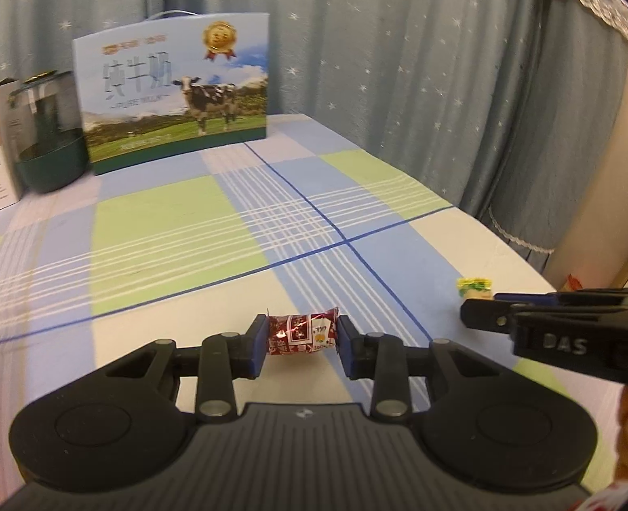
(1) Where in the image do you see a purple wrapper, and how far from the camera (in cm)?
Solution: I can't answer that: there isn't a purple wrapper in the photo.
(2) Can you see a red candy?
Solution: Yep
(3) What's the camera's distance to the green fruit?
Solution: I don't see the green fruit anywhere in the frame.
